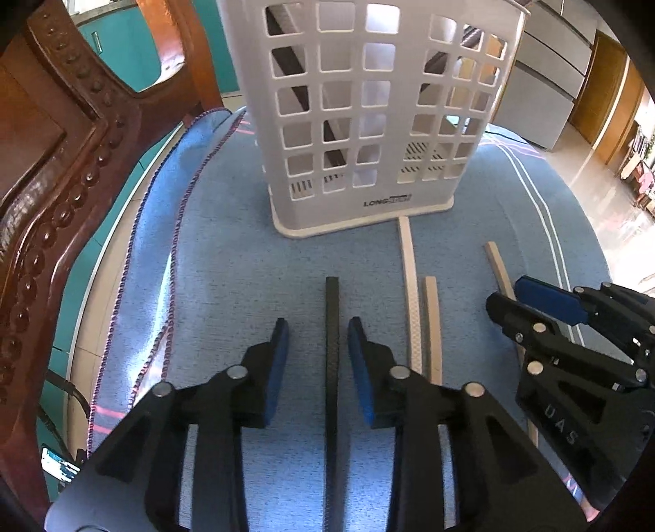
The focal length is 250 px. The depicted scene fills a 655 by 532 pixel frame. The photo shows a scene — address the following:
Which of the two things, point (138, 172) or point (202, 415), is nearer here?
point (202, 415)

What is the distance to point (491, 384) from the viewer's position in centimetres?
10.7

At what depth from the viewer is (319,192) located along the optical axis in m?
0.136

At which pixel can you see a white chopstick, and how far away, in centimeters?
(409, 278), 14.0 centimeters

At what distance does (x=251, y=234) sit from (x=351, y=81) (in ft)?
0.361

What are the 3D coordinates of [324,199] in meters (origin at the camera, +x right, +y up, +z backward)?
(0.004, 0.037, -0.140)

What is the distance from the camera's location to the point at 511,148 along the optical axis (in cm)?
20.0

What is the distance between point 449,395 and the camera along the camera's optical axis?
0.068m

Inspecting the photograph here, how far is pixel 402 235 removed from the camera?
15.4 centimetres

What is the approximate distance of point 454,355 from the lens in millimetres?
118

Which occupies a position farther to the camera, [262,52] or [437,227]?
[437,227]

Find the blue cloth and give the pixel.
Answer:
(229, 261)

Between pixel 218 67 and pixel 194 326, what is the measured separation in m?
1.506

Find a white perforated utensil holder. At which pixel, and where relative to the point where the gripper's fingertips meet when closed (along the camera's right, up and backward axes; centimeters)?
(360,118), offset (2.0, 10.0, 3.3)

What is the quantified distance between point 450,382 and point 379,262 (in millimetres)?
82

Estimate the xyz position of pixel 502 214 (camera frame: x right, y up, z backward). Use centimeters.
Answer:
(15.1, 4.1, -16.2)

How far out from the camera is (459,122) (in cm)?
10.4

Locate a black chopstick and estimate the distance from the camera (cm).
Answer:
(332, 327), 12.9 cm

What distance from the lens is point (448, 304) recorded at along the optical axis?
0.437 feet

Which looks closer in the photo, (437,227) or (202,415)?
(202,415)

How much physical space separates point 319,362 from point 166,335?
0.089 m
